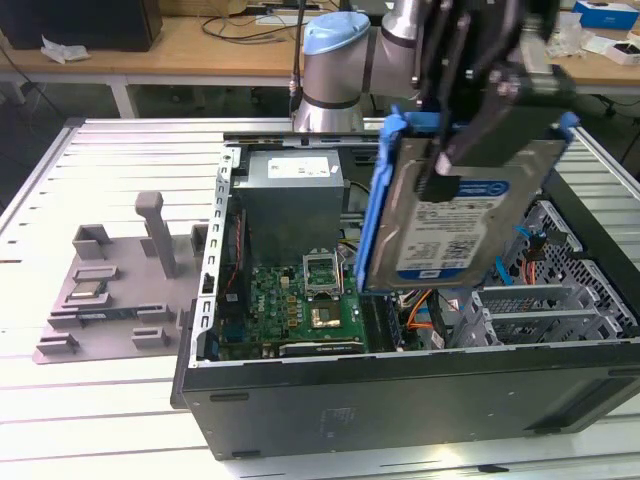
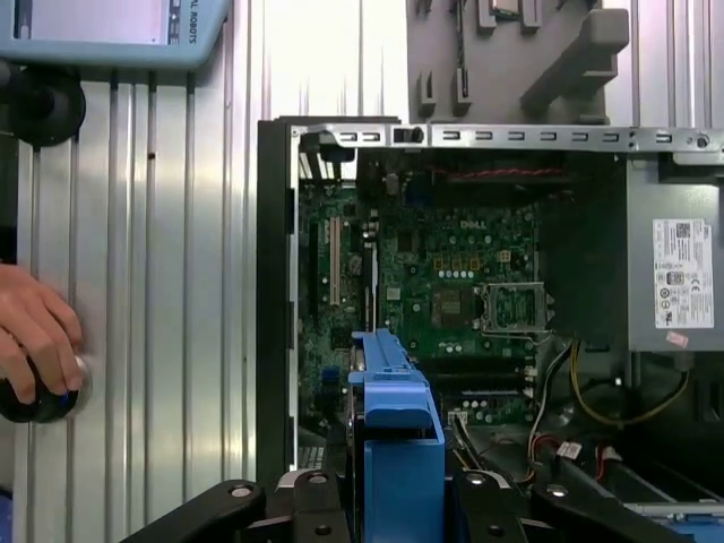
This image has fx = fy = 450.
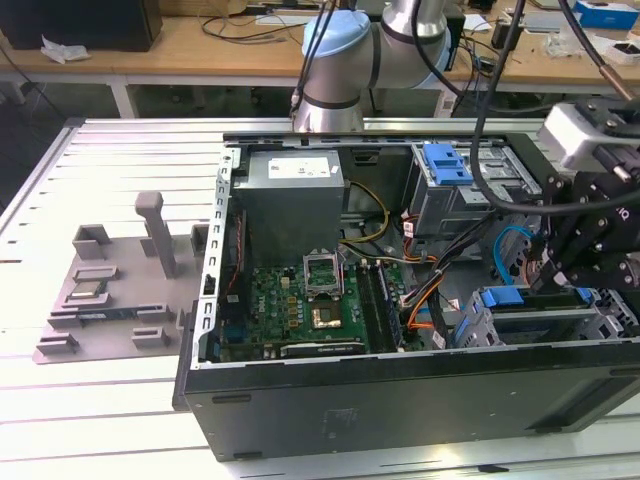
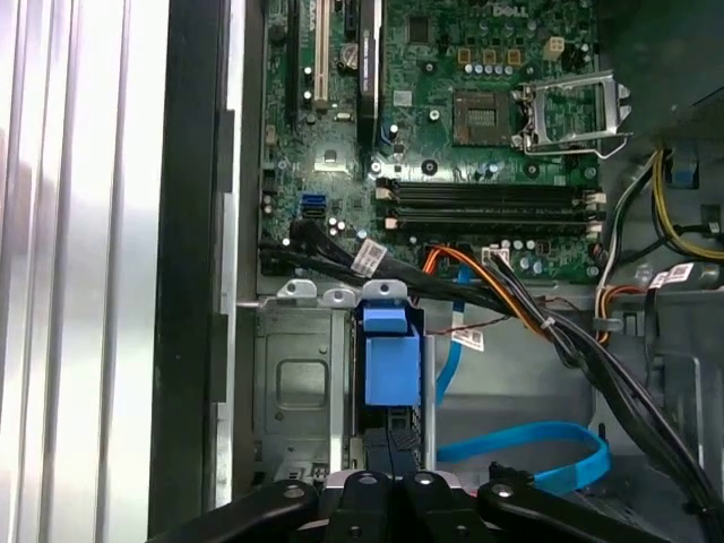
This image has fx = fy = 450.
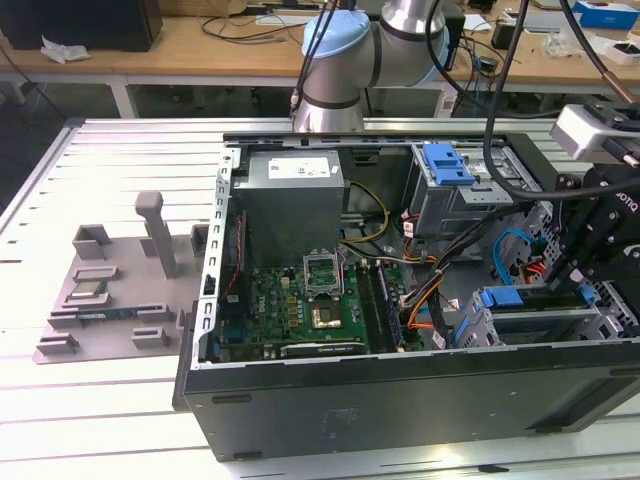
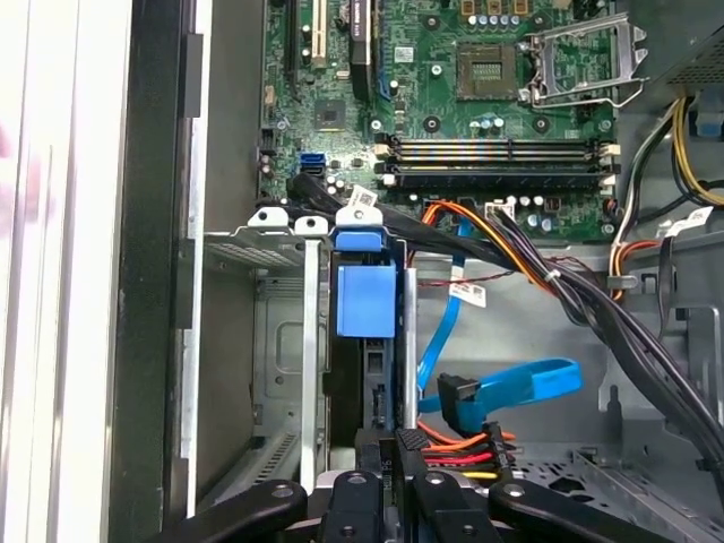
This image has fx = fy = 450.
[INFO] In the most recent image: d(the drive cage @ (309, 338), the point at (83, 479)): 27 centimetres
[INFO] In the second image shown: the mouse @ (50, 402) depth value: 42 centimetres
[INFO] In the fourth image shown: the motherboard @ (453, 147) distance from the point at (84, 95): 28 centimetres
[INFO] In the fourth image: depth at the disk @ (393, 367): 17 centimetres
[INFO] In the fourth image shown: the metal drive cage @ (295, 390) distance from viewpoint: 33 centimetres
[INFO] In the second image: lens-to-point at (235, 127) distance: 47 centimetres
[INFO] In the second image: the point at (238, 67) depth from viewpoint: 47 centimetres
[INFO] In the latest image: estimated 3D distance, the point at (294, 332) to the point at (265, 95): 17 centimetres
